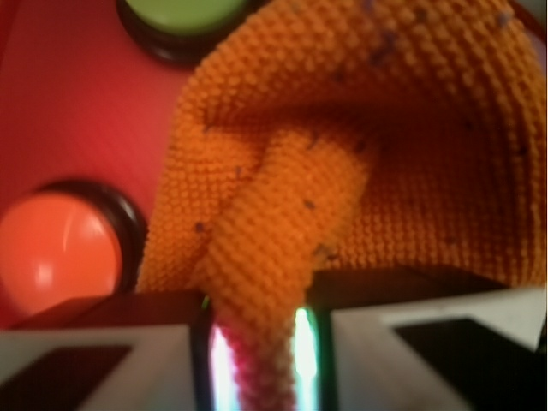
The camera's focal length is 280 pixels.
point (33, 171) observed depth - 6 in
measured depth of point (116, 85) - 6 in
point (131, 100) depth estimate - 6 in
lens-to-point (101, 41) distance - 6 in
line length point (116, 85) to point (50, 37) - 2 in
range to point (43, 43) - 6 in
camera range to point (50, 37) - 6 in
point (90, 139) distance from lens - 6 in
